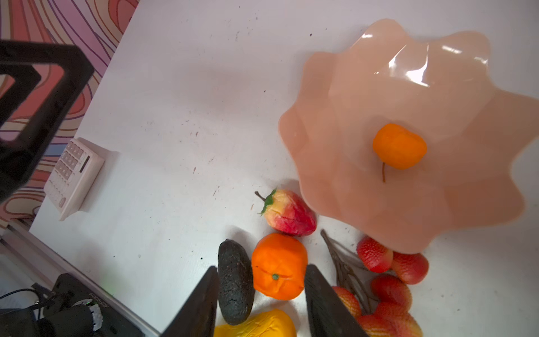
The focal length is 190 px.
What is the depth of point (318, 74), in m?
0.258
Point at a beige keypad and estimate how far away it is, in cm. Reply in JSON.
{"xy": [72, 178], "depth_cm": 36.8}
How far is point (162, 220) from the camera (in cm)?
32.8
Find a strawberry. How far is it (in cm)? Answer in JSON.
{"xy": [288, 211], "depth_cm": 23.5}
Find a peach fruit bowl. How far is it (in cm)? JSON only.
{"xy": [407, 88], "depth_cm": 25.6}
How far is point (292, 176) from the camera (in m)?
0.290
